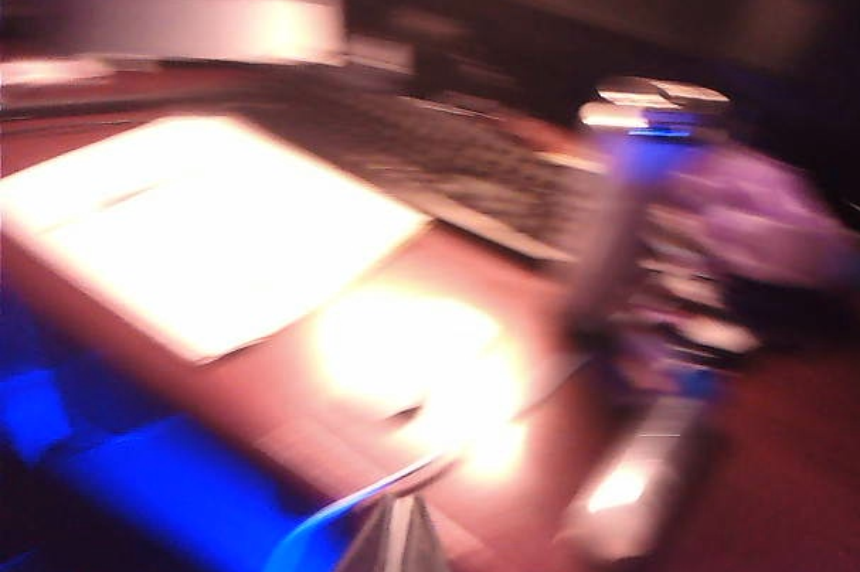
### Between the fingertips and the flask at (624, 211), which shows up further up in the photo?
The flask at (624, 211) is further up in the photo.

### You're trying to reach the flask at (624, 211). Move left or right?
Right, that's it.

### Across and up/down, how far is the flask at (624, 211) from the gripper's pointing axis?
It's 4.7 inches right and 4.7 inches down in the gripper's frame.

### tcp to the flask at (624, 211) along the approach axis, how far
13.8 inches from the fingertips.

